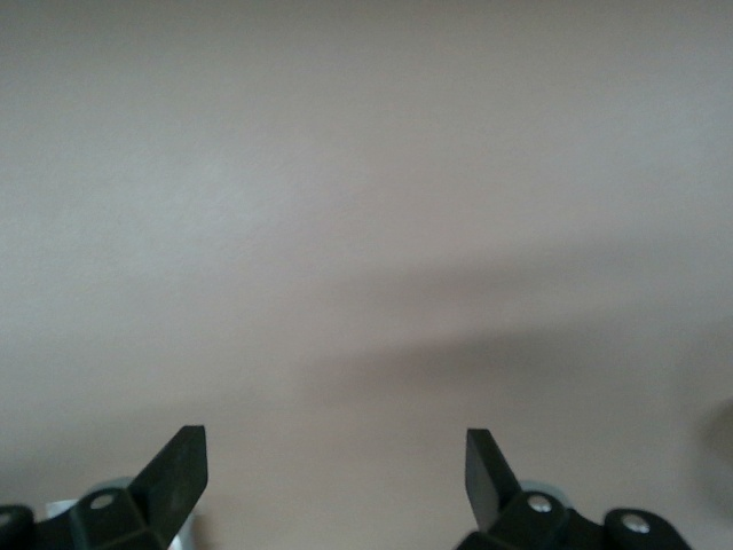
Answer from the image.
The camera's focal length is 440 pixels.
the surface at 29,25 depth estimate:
0.335 m
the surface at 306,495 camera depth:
0.370 m
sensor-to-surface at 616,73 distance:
0.337 m
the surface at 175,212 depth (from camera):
0.348 m
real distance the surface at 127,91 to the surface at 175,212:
0.099 m
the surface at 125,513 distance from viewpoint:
0.102 m
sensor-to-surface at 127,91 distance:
0.339 m
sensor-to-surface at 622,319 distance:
0.355 m
